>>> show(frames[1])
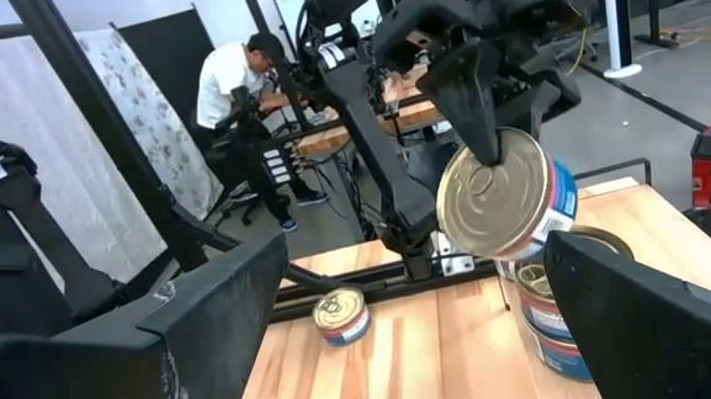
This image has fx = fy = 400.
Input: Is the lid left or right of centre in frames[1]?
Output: right
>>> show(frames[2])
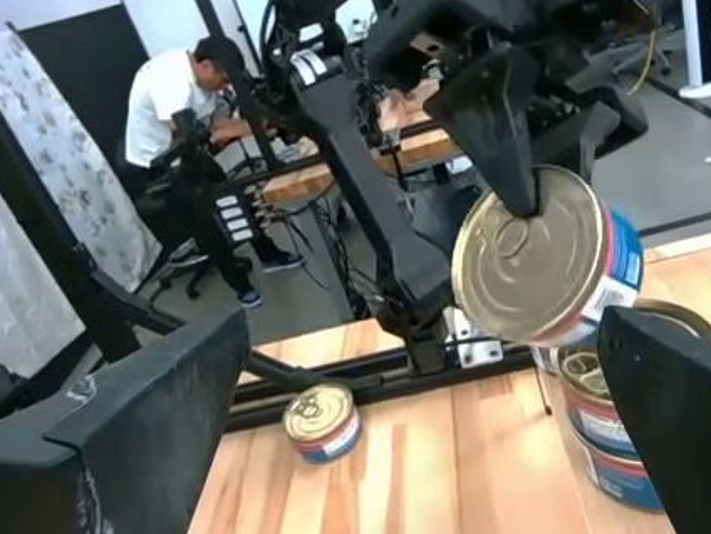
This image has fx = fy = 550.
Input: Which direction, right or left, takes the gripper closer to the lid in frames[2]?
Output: right
